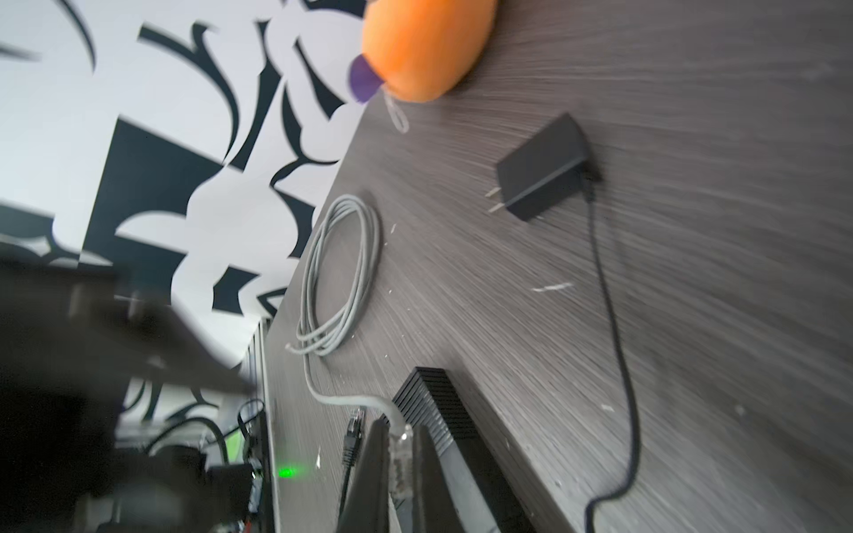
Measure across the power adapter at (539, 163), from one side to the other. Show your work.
True span ≈ 3.9 cm
Edges: (525, 142), (563, 198)
Apparent span = √((563 - 525)² + (198 - 142)²) = 68 px
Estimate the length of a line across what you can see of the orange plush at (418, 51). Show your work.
True span ≈ 10.4 cm
Edges: (362, 51), (481, 51)
Apparent span = 481 - 362 = 119 px
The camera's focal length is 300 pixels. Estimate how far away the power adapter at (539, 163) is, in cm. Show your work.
Depth = focal length × true span / apparent span = 300 × 3.9 / 68 = 17.2 cm
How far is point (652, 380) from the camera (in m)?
0.128
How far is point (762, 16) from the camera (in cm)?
13.3
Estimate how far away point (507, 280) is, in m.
0.197
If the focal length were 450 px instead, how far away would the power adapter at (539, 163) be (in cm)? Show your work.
Depth = focal length × true span / apparent span = 450 × 3.9 / 68 = 25.8 cm
